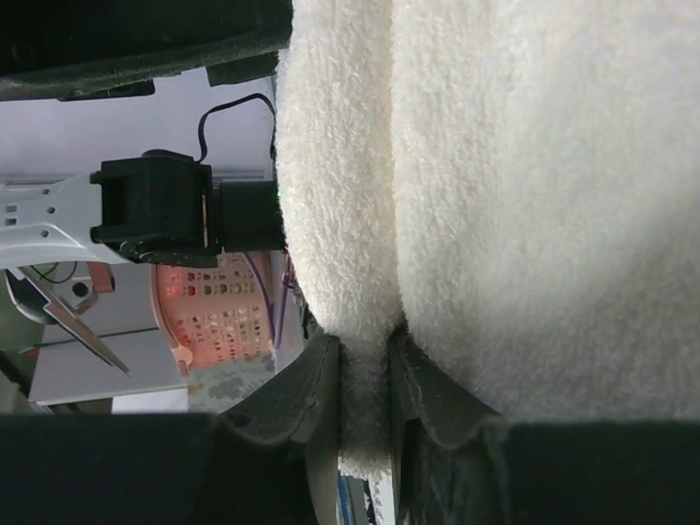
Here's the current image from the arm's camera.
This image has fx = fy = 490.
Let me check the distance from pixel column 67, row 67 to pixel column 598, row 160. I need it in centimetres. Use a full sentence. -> A string stretched from pixel column 67, row 67 to pixel column 598, row 160 would measure 12.5 cm.
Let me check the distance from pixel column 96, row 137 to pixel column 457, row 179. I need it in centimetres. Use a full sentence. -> A string stretched from pixel column 96, row 137 to pixel column 457, row 179 would measure 70.5 cm.
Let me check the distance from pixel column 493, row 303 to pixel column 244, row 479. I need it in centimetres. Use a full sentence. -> A string stretched from pixel column 493, row 303 to pixel column 244, row 479 would measure 7.7 cm.
